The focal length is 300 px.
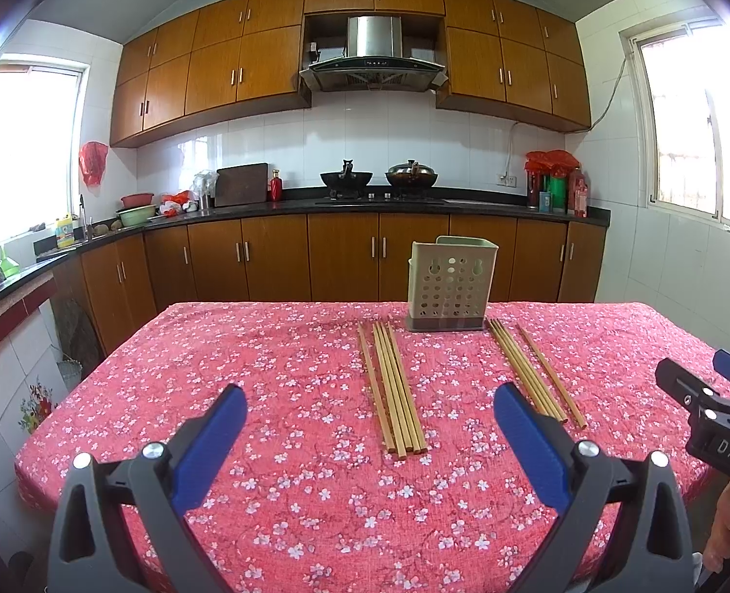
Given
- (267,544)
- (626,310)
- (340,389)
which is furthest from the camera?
(626,310)

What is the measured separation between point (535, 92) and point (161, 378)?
90.00 inches

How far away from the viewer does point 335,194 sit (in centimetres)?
175.1

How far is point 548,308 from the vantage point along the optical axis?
0.554 metres

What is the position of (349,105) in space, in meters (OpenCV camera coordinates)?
(-0.113, -1.350, 1.795)

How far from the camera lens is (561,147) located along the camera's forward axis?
1.826 metres

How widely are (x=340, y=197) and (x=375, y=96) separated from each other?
2.774 ft

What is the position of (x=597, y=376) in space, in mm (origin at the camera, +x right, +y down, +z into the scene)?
(329, 110, 316)

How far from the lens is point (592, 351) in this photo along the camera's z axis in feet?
1.246

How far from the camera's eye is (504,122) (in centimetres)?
179.7

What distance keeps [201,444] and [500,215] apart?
5.625 ft

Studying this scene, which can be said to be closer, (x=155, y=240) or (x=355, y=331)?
(x=355, y=331)

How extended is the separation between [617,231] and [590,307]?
144.7cm

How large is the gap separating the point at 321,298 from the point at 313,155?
1042mm

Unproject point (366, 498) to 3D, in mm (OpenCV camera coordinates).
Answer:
(1, 158, 195)

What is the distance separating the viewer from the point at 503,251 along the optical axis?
5.156 feet

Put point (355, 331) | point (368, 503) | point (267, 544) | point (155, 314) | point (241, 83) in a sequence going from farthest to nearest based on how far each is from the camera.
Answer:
point (155, 314) → point (241, 83) → point (355, 331) → point (368, 503) → point (267, 544)

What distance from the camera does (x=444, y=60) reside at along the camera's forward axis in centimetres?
142.5

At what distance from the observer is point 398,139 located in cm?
187.8

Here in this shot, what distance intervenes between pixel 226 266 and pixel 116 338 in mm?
830

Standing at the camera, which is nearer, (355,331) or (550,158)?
(355,331)

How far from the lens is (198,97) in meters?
1.416

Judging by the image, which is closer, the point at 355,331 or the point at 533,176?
the point at 355,331
